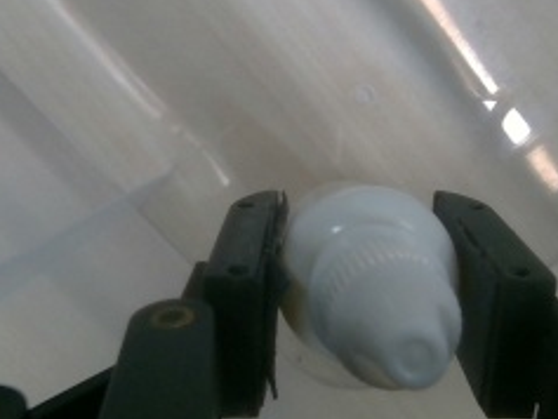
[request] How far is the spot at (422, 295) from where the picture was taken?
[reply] 7.0 cm
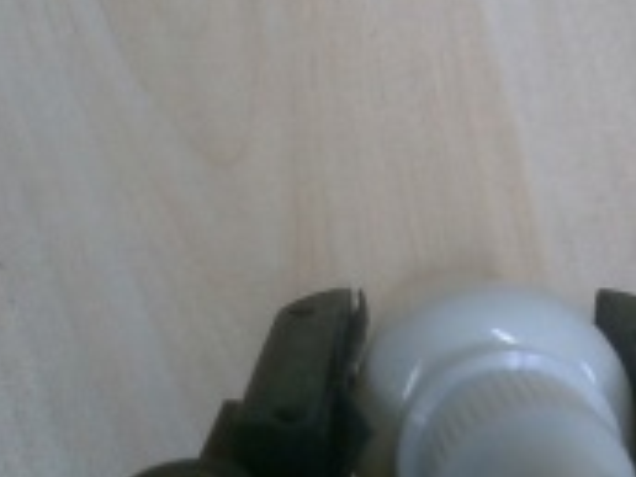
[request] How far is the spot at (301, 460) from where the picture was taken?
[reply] 7.3 cm
